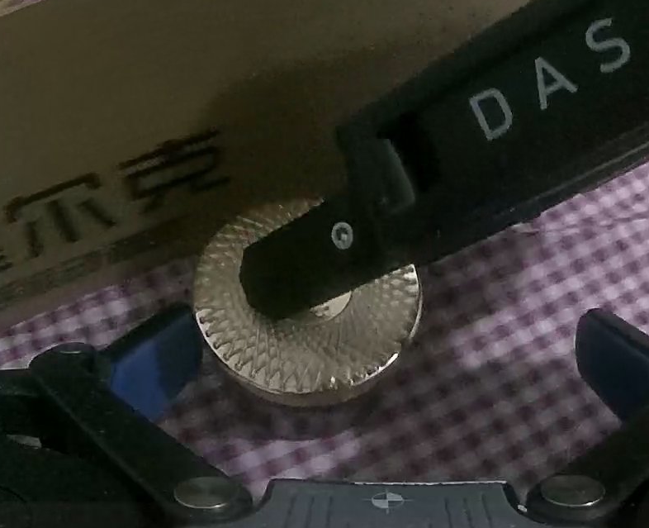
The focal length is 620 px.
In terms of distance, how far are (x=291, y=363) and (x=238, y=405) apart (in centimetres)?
5.3

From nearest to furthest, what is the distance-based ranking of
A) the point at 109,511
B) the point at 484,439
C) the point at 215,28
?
the point at 109,511, the point at 215,28, the point at 484,439

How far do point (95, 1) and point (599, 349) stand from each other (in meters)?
0.128

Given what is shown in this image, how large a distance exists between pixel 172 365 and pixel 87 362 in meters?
0.027

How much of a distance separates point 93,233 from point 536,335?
0.475 ft

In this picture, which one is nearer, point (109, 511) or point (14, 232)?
point (109, 511)

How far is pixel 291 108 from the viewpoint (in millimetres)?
172

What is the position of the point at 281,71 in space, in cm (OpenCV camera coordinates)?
(-1.2, -5.0, 15.7)

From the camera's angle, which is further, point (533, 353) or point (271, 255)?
point (533, 353)

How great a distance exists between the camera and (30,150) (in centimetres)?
14.0

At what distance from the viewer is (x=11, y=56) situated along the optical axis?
0.379ft

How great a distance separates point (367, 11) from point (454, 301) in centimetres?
10.2

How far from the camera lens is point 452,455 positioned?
177 millimetres

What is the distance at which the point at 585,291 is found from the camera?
0.685 feet

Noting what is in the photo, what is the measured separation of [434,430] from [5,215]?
137mm

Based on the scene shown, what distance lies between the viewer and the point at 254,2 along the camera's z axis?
13.5 cm

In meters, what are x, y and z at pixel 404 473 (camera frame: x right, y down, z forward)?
(0.022, 0.062, 0.174)

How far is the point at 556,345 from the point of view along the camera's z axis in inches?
7.80

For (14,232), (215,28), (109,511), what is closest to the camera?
(109,511)

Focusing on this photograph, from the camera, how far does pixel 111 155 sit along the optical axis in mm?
155

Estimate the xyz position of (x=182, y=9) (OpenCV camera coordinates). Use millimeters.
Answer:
(-33, -55, 127)

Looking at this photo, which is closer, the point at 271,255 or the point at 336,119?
the point at 271,255

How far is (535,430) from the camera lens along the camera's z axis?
0.598 feet
